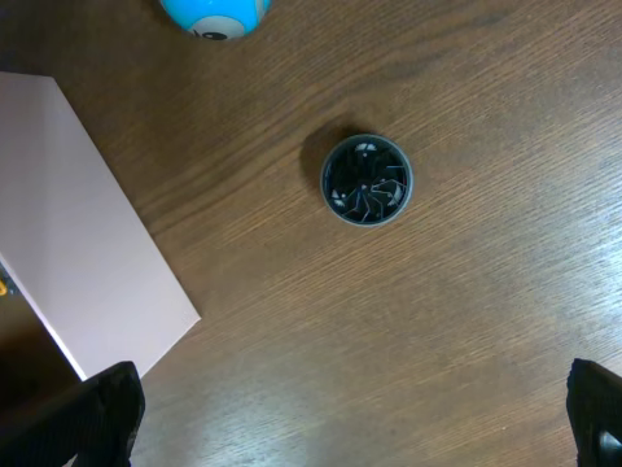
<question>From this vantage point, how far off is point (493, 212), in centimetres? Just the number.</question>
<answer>24.8</answer>
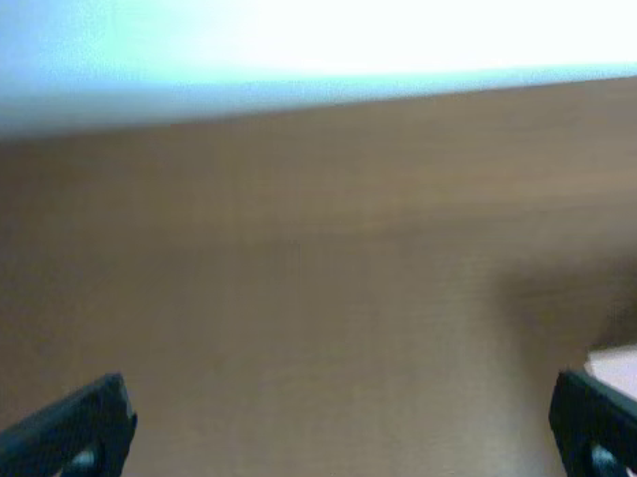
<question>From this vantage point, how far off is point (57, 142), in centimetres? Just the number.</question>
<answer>46.8</answer>
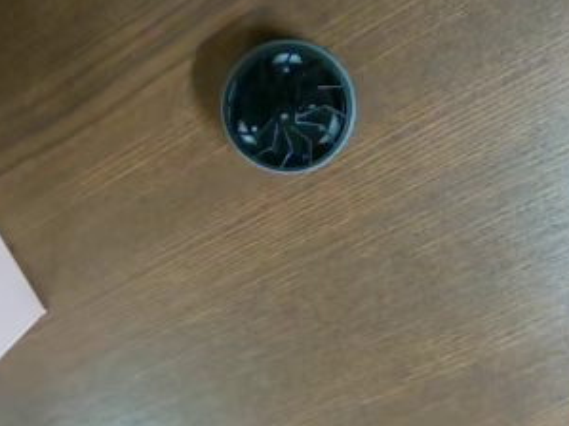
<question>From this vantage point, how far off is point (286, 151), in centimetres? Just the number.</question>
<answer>24.4</answer>
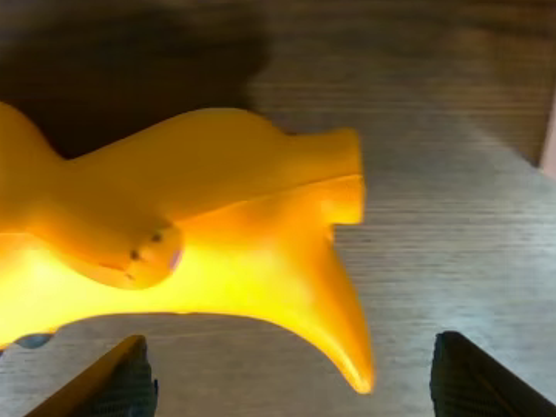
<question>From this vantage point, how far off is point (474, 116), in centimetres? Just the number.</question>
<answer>17.8</answer>
